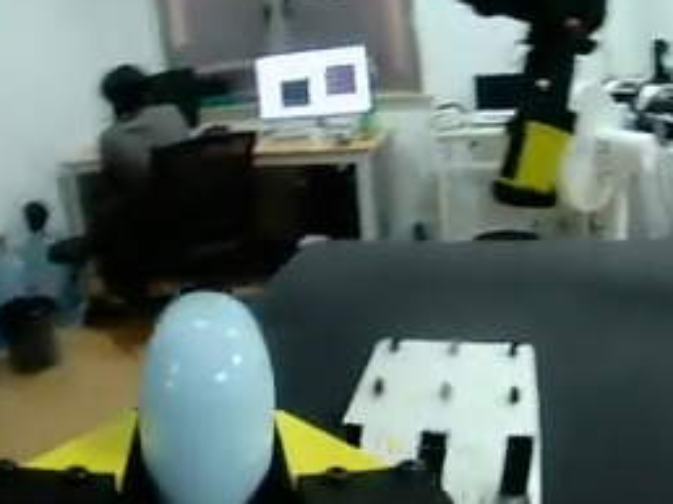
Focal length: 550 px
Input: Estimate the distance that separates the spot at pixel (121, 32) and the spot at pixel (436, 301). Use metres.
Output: about 3.03 metres
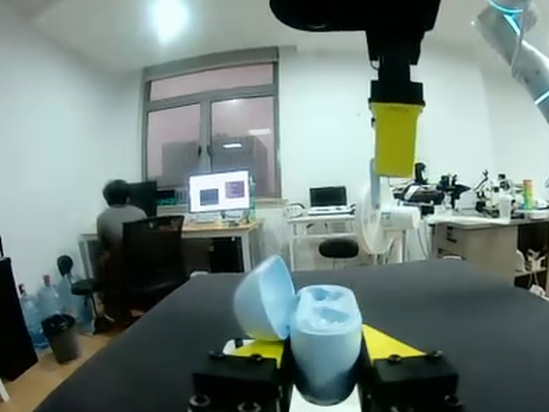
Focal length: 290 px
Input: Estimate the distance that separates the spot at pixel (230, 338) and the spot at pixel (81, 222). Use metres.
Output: about 2.55 metres
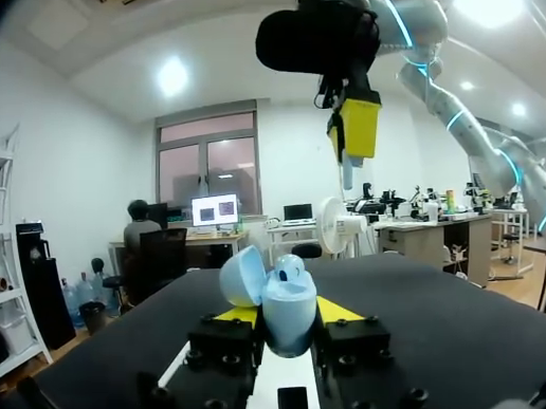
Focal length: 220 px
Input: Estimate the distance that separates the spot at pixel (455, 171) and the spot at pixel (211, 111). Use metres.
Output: about 3.67 metres
